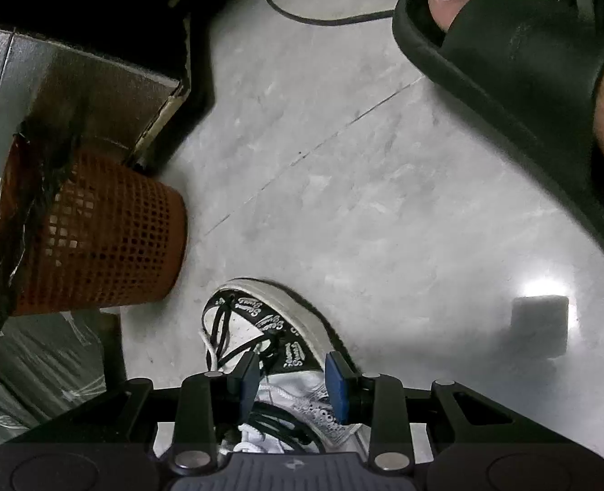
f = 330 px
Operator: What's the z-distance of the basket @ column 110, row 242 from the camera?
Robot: 35.4 centimeters, roughly.
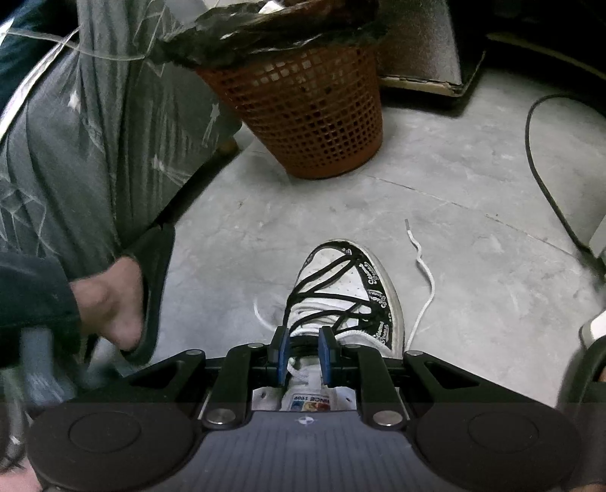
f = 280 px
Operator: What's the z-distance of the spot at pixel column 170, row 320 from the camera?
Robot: 41.1 centimeters, roughly.
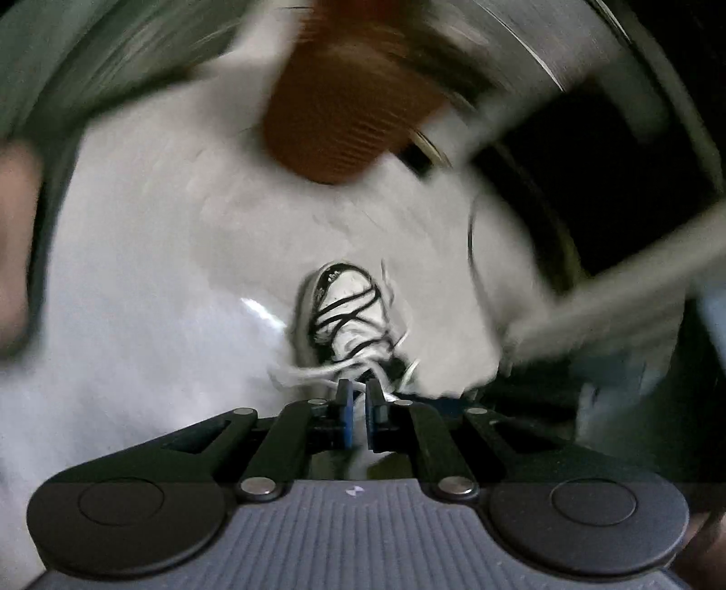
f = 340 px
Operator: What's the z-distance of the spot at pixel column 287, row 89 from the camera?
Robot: 29.7 centimeters, roughly.
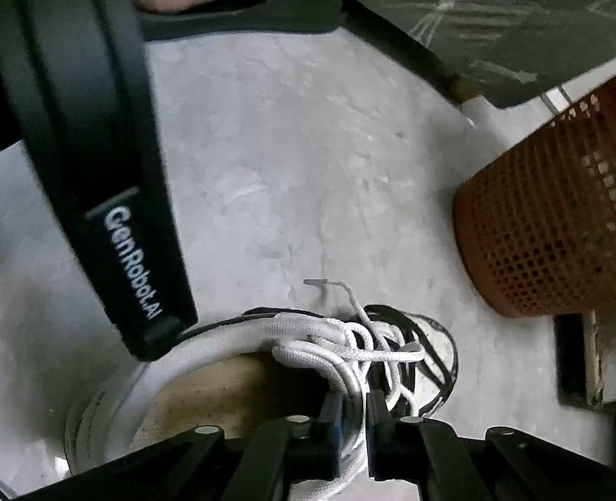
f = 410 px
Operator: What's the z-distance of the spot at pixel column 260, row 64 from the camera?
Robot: 36.9 centimeters, roughly.
